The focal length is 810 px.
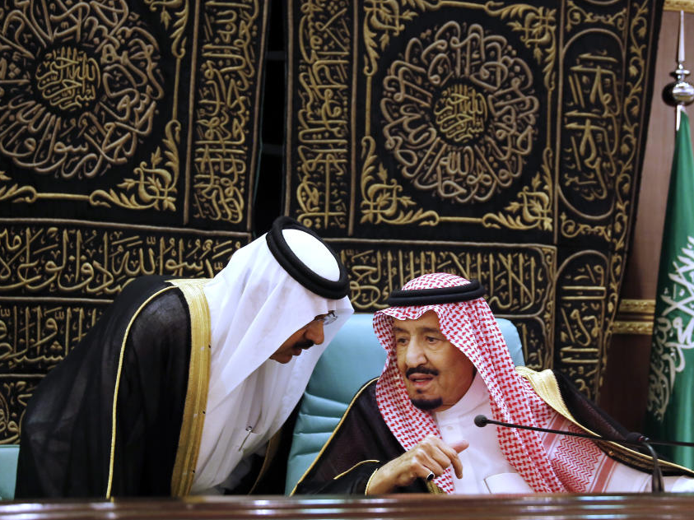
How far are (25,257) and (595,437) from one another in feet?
7.51

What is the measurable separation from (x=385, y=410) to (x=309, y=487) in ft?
1.08

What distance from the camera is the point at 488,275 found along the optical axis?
3.71 metres

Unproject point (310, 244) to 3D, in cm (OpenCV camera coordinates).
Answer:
(-11, -5, 249)

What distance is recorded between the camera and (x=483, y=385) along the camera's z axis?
8.08 feet

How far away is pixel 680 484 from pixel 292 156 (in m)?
2.07

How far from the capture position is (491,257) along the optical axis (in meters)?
3.72

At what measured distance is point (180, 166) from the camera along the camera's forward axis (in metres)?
3.47

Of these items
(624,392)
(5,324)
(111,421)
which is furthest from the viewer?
(624,392)

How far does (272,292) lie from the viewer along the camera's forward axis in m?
2.37

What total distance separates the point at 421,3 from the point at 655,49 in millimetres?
1172

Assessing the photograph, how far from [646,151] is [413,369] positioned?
2510 millimetres

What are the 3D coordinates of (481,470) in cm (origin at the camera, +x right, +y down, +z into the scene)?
(39, 61, 237)

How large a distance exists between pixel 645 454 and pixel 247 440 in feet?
3.91

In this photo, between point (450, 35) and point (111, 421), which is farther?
point (450, 35)

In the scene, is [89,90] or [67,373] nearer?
[67,373]

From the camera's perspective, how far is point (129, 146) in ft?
11.2

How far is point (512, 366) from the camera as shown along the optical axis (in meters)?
2.45

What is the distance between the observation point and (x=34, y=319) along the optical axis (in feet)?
10.8

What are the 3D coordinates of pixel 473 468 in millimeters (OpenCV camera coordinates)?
(370, 609, 2377)

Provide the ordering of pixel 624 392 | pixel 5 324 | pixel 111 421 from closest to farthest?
pixel 111 421 → pixel 5 324 → pixel 624 392

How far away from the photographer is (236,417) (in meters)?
2.52

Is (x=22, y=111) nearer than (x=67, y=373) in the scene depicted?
No
